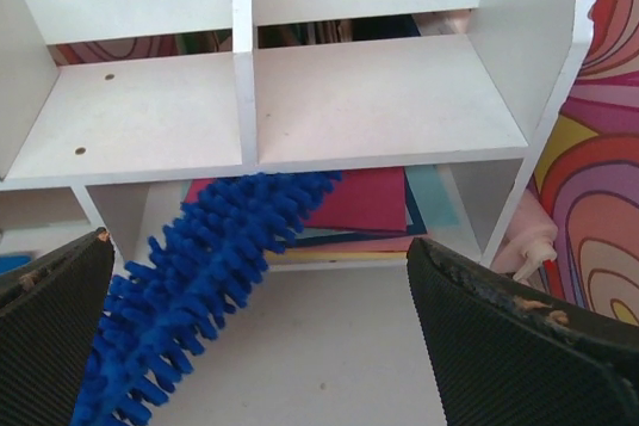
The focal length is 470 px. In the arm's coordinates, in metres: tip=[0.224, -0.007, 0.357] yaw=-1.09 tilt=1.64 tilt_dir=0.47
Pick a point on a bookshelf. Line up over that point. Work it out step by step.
Bookshelf: pixel (103, 139)
Where the gripper would land: (285, 391)
Offset right in the picture ≈ -0.134 m
Offset up in the picture ≈ 0.184 m
Picture right, in the arm's axes = (cos(yaw), sin(yaw)) = (cos(-1.09), sin(-1.09)) = (0.462, -0.887)
Picture up, in the arm's axes = (-sin(yaw), cos(yaw)) = (0.887, 0.462)
Move = offset right * picture right + offset up * picture up = -0.134 * (0.462, -0.887) + 0.184 * (0.887, 0.462) = (0.101, 0.204) m
New position = tip + move = (0.224, -0.007) + (0.101, 0.204) = (0.325, 0.197) m
Length of the move = sqrt(0.101^2 + 0.204^2) = 0.228 m
Lined up before moving (within 0.02 m)? 0.228 >= 0.02, so no
